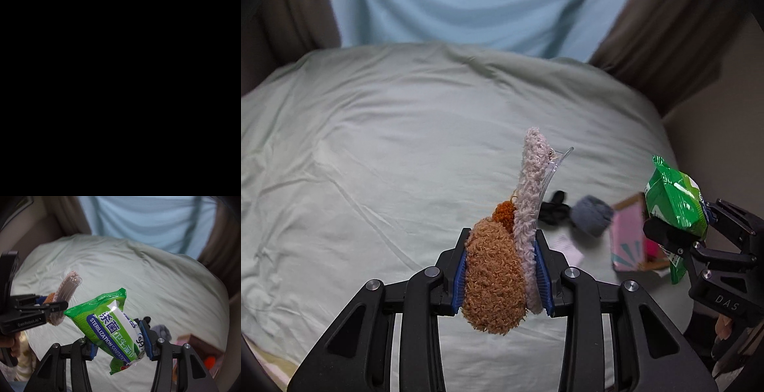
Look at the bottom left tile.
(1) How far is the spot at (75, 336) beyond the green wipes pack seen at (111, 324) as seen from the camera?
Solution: Looks like 26.6 centimeters.
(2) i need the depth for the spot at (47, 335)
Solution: Looks like 34.3 centimeters.
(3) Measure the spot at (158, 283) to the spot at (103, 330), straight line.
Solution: My estimate is 41.6 centimeters.
